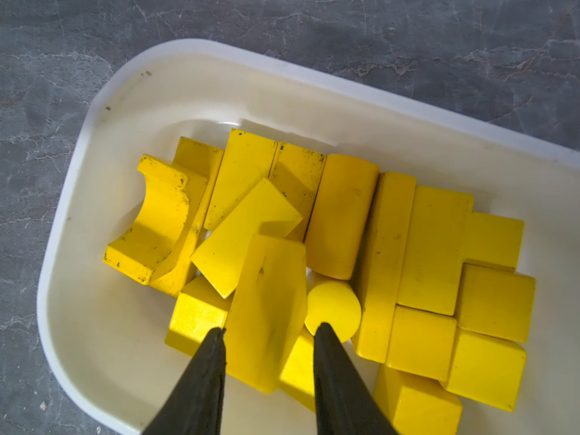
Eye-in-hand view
How much up-down offset separates the white tray located at (x=181, y=84) from the TCP's approach line in the tool frame?
up: 7.5 centimeters

In the approach direction, what's the distance between the fingertips and the white tray located at (x=181, y=84)?
8.6 centimeters

Left or right of the gripper: the white tray located at (x=181, y=84)?
left

